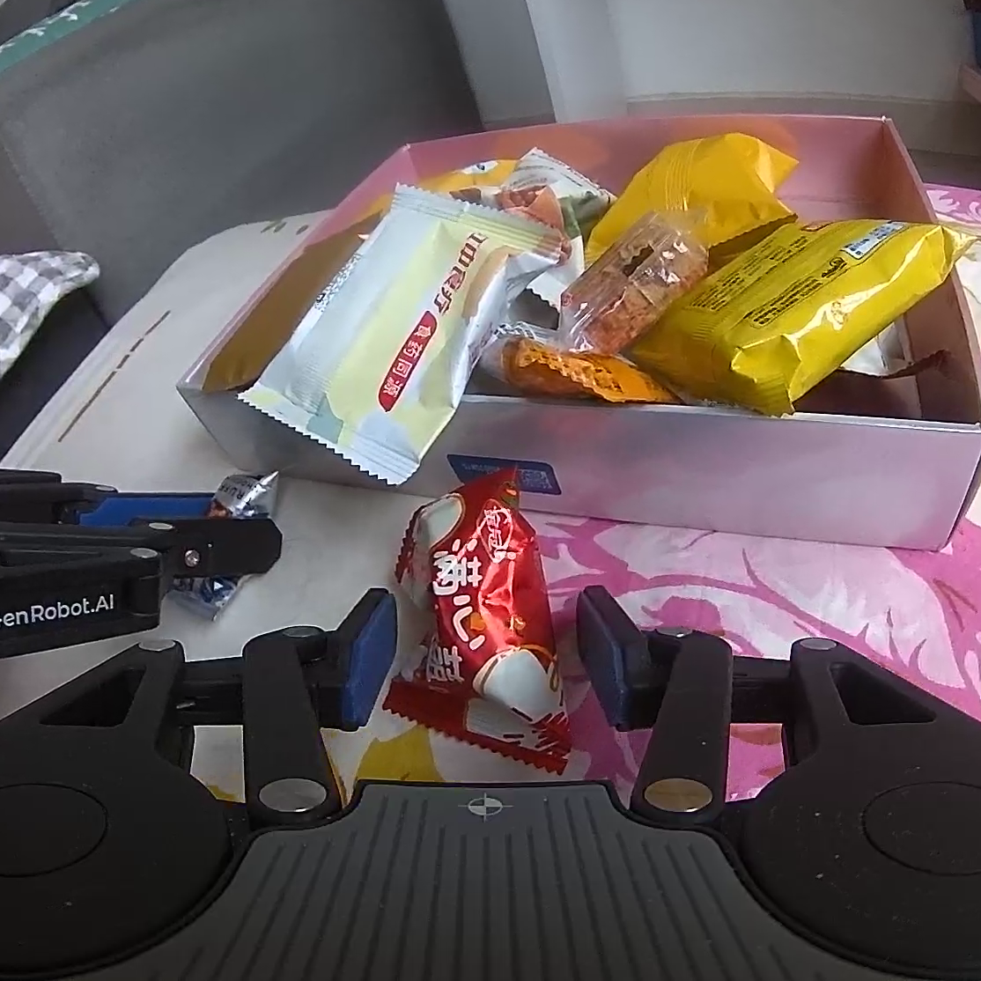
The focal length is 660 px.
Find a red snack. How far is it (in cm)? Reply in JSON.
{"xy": [483, 676], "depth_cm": 12.1}
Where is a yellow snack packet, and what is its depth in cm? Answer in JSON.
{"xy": [782, 314], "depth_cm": 13.5}
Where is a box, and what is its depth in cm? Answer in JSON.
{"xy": [836, 477], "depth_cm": 14.2}
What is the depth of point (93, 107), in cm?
43.6
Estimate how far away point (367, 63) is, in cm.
76.7
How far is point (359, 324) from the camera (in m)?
0.179
